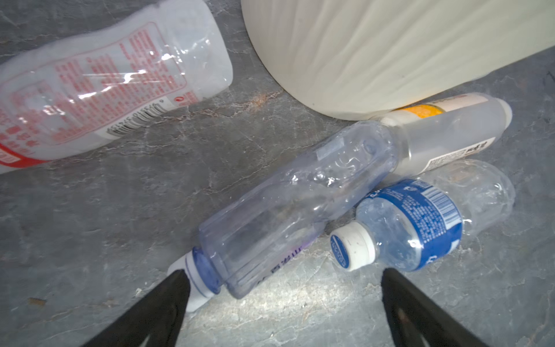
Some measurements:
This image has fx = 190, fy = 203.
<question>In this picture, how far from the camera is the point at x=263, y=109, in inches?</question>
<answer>Roughly 7 in.</answer>
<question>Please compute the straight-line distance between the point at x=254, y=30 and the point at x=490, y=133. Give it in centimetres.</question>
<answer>Roughly 23 cm.</answer>
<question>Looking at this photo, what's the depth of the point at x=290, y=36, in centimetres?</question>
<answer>Roughly 13 cm.</answer>
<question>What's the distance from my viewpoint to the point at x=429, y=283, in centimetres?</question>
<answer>Roughly 21 cm.</answer>
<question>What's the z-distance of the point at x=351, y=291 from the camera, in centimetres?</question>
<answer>Roughly 19 cm.</answer>
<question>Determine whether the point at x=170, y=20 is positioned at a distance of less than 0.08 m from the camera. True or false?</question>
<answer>False.</answer>
